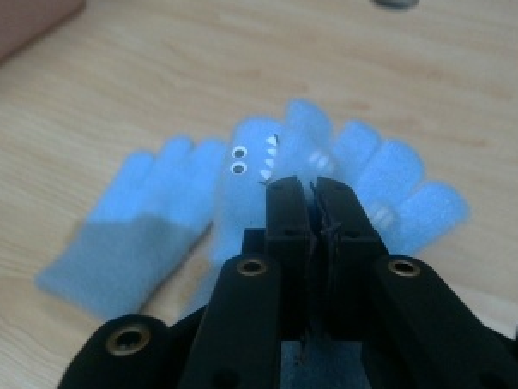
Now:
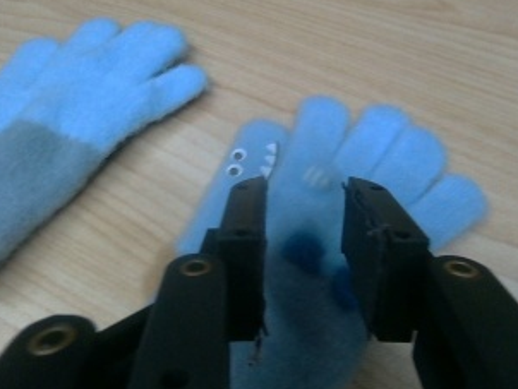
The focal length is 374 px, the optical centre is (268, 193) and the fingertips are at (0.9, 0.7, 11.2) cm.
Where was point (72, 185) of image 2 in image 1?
[181, 256]
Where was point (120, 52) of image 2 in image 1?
[198, 162]
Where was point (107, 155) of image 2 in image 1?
[200, 234]
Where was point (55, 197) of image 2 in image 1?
[172, 264]
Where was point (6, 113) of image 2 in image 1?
[130, 208]
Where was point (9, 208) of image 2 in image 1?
[146, 271]
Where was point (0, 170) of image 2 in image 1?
[138, 247]
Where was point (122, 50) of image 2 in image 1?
[199, 161]
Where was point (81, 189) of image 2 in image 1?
[186, 257]
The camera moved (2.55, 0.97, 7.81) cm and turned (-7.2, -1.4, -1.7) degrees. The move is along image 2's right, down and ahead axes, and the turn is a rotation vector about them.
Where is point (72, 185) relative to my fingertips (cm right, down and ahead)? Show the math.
In image 1: (181, 256)
Lens distortion: small
Corrected for the turn = (181, 256) rotated by (7.2, 1.4, 1.7) degrees = (191, 206)
Parallax in x = 191 - 72 = 119 px
Pixels from centre = 191 - 268 = -77 px
Depth = (focal length · move right - pixels from centre · move ahead) / parallax = (374 · 2.55 - (-77) · 7.81) / 119 = (953.7 - (-601.37)) / 119 = 1555.07 / 119 = 13.1 cm
Right of the camera = (x - centre x) · depth / focal length = (72 - 268) · 13.1 / 374 = -6.9 cm
Down from the camera = (y - centre y) · depth / focal length = (185 - 193) · 13.1 / 374 = -0.3 cm
From the fingertips = (right, down, depth) - fingertips = (-6.9, -0.3, 13.1) - (0.9, 0.7, 11.2) = (-7.8, -1.0, 1.9) cm
Would the fingertips close on that exact spot? no
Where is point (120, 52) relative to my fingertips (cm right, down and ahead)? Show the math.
In image 1: (198, 162)
Lens distortion: small
Corrected for the turn = (198, 162) rotated by (7.2, 1.4, 1.7) degrees = (208, 112)
Parallax in x = 208 - 120 = 88 px
Pixels from centre = 208 - 268 = -60 px
Depth = (focal length · move right - pixels from centre · move ahead) / parallax = (374 · 2.55 - (-60) · 7.81) / 88 = (953.7 - (-468.6)) / 88 = 1422.3 / 88 = 16.2 cm
Right of the camera = (x - centre x) · depth / focal length = (120 - 268) · 16.2 / 374 = -6.4 cm
Down from the camera = (y - centre y) · depth / focal length = (52 - 193) · 16.2 / 374 = -6.1 cm
From the fingertips = (right, down, depth) - fingertips = (-6.4, -6.1, 16.2) - (0.9, 0.7, 11.2) = (-7.3, -6.8, 5.0) cm
Would the fingertips close on that exact spot? no
